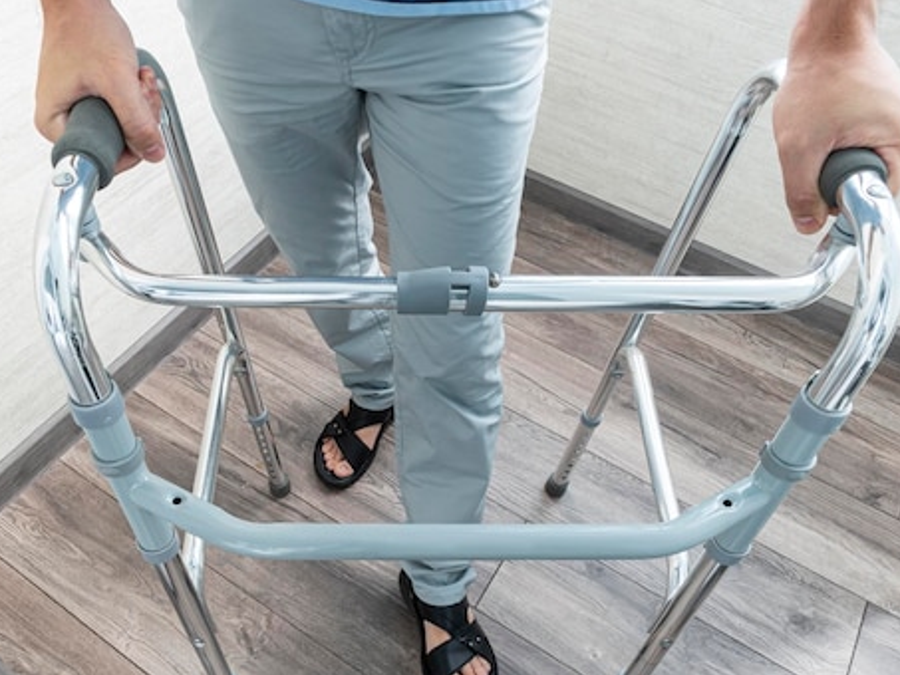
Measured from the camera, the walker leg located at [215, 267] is 34.1 in away.
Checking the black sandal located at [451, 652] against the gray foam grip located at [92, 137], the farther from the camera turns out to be the black sandal.
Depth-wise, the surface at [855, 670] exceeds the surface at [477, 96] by 17.1 in.
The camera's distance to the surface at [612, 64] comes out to 55.5 in.
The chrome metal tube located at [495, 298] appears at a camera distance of 21.2 in.
